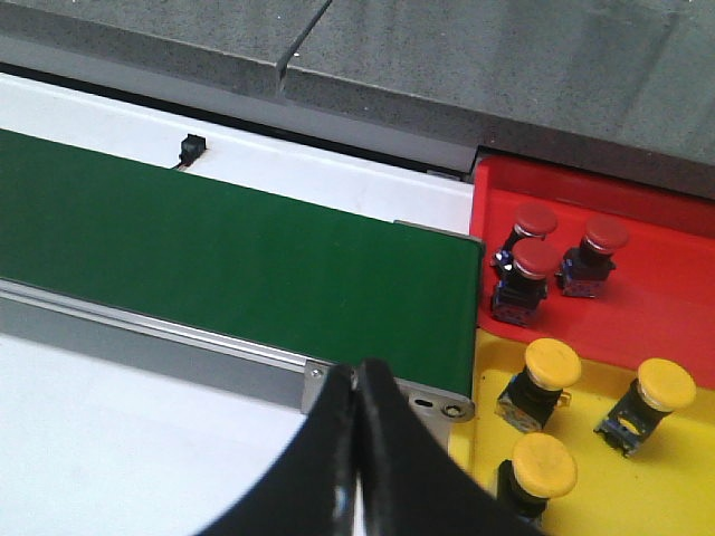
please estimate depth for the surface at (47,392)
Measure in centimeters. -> roughly 39.7cm
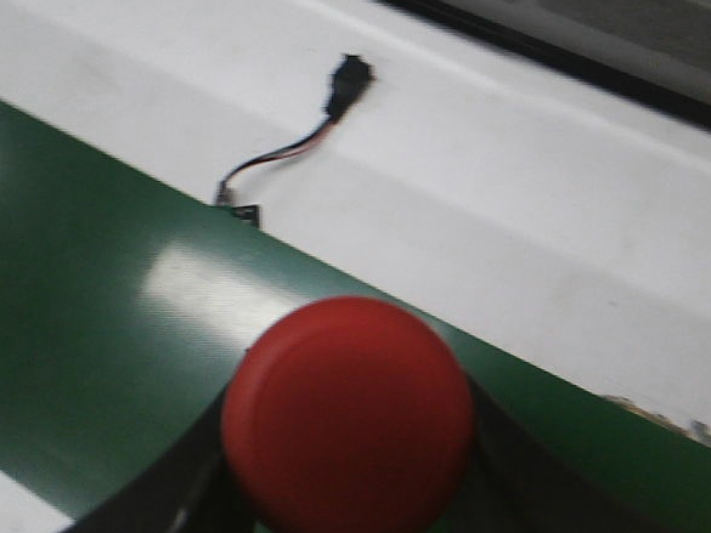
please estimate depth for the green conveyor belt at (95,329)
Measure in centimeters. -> roughly 27.8cm
